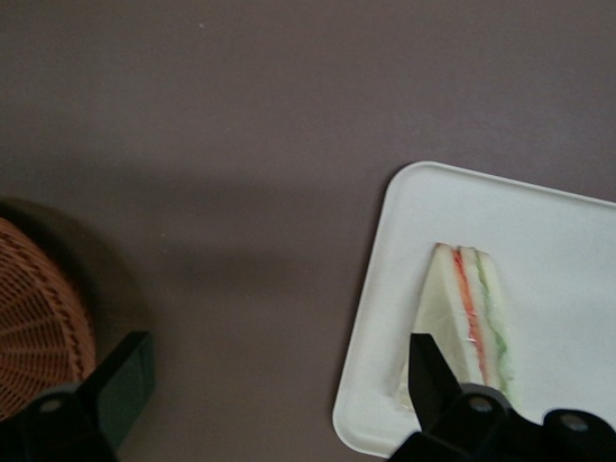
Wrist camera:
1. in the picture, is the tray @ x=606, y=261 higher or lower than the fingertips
higher
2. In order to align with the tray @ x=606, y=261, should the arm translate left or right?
right
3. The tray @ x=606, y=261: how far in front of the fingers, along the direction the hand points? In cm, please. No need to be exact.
about 20 cm
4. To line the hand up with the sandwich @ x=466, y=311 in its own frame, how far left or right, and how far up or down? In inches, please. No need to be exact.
5 in right and 3 in down
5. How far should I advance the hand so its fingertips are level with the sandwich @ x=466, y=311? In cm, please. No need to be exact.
about 19 cm
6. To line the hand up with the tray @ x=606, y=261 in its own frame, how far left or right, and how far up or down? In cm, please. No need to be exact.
26 cm right and 4 cm down
